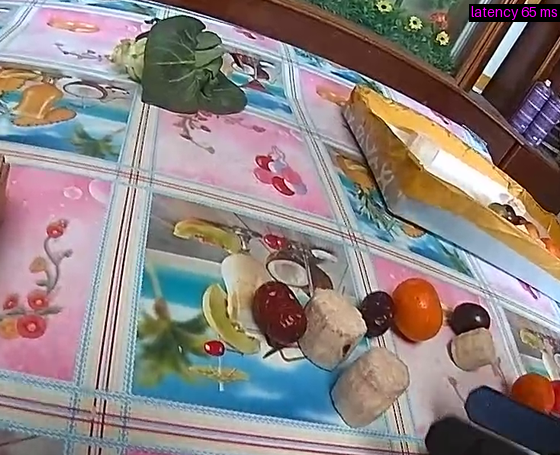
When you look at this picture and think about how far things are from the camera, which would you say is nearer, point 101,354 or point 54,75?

point 101,354

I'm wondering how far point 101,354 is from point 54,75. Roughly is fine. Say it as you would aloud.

two hundred fifty-six millimetres

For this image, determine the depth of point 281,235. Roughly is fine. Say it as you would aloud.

two hundred seventy-nine millimetres

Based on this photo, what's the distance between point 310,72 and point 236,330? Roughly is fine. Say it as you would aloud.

four hundred millimetres

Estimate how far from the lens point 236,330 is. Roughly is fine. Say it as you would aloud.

two hundred ten millimetres

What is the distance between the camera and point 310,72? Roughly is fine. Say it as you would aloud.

five hundred thirty-one millimetres

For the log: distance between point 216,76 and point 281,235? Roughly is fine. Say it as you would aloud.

one hundred sixty-seven millimetres

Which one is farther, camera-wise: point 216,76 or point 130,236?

point 216,76

